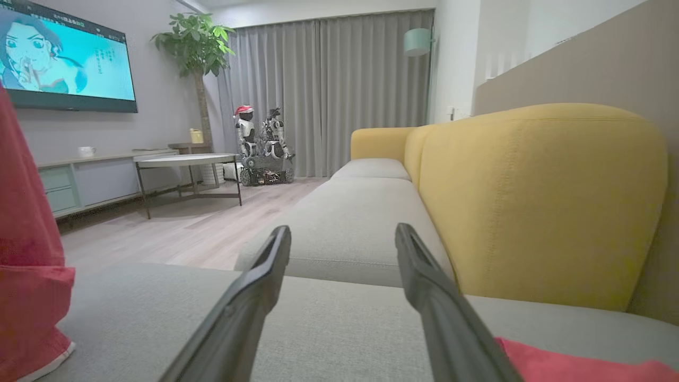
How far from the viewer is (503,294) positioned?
521mm

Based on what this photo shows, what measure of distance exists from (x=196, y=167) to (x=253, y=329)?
3.573 meters

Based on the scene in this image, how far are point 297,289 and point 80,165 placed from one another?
7.609 feet

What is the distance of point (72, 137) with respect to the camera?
201.9cm

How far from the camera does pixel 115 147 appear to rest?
2376mm

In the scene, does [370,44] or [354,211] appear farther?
[370,44]

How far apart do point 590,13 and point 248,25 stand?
386.6 cm

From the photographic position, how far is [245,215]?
212.9 cm

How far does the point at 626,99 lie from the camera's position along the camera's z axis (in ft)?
1.752

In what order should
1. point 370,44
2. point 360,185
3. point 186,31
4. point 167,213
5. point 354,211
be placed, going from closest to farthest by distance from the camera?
1. point 354,211
2. point 360,185
3. point 167,213
4. point 186,31
5. point 370,44

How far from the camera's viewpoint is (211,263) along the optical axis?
52.27 inches

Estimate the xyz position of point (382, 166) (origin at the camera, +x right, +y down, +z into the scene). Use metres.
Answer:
(0.356, -0.384, 2.181)

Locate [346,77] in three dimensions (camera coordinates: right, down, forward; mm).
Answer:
(83, -1826, 3535)

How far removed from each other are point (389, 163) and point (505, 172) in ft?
6.243

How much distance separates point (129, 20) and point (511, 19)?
128.72 inches

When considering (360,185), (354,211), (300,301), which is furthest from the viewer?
(360,185)

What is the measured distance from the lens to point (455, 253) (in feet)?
2.127

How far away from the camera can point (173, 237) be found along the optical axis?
1.691 m

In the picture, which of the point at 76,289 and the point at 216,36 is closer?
the point at 76,289

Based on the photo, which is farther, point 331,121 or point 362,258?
point 331,121

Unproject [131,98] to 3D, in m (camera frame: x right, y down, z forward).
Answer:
(-2.006, -1.100, 2.455)

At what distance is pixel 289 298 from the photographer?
16.08 inches

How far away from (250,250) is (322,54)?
362.0 cm
